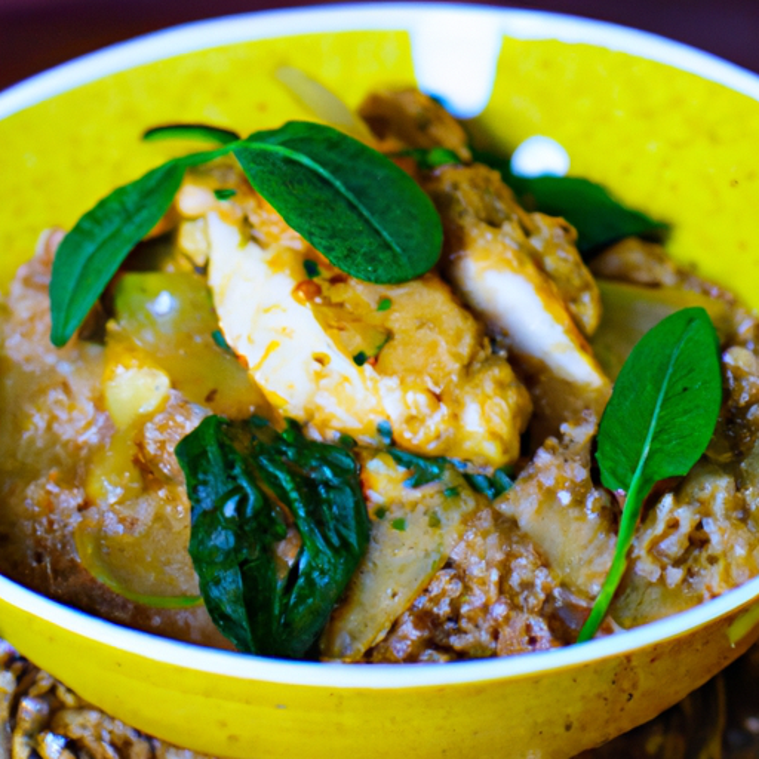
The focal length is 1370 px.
i need the depth for the chicken slice with sauce at (356, 343)
(in inches) Return JSON.
Answer:
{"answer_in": 9.2}
So how far is the chicken slice with sauce at (356, 343) from the small basil sprig at (300, 193) in inches? Return JSON.
Answer:
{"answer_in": 1.1}
what's the real distance the spot at (633, 61) to the spot at (494, 590)
(in inches) Return JSON.
Answer:
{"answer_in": 5.2}
The small basil sprig at (300, 193) — depth in inches? Return JSON.
Answer:
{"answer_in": 9.2}
What's the camera's distance to the spot at (134, 312) in inches? Return JSON.
Answer:
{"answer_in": 10.2}
In three-dimensional space, how far apart are the spot at (654, 95) and the spot at (134, 312) in inches? Return JSON.
Answer:
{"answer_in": 4.8}
Tell me if the spot at (654, 95) is beyond 20 inches from the camera. Return JSON.
Answer:
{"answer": false}
What's the depth to the spot at (494, 590) in inches? Return JSON.
Answer:
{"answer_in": 8.7}
